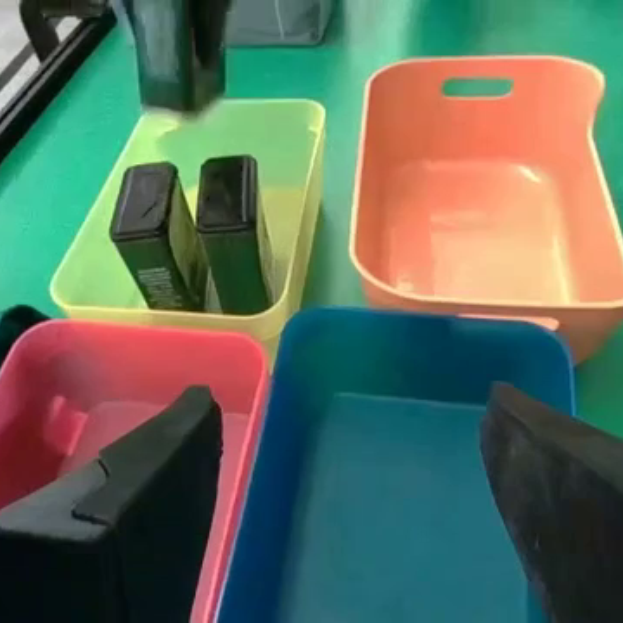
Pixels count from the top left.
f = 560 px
how much further does the gripper need to advance to be level with the blue bin at (374, 544)
(in cm) 11.3cm
how far to the orange bin at (487, 239) from the fingertips
(in cm) 29.5cm
How far from the tips of my gripper is the yellow-green plastic bin at (267, 128) in cm? 32.9cm
L/R offset to the blue bin at (374, 544) from the tips in cm? 2.5cm to the right
